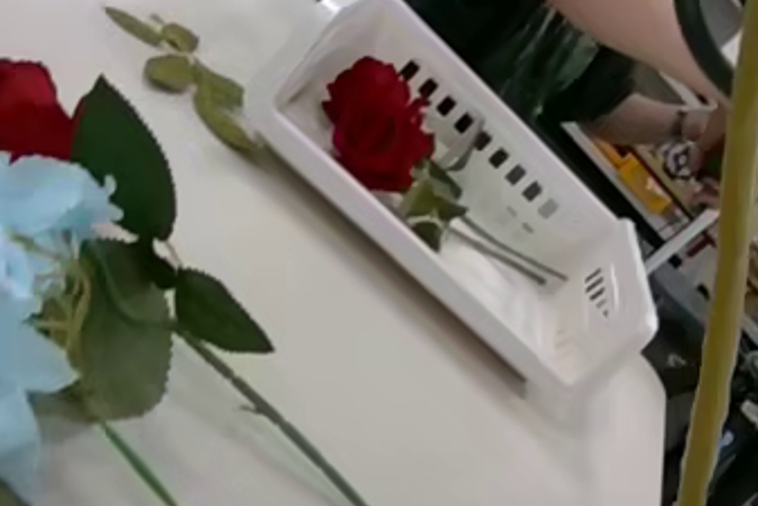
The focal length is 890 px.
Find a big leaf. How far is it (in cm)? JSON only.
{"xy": [106, 131], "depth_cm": 37.9}
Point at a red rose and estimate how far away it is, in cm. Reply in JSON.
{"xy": [376, 122], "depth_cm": 72.4}
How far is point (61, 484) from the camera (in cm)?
34.5
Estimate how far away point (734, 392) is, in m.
1.27
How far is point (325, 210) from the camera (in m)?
0.69
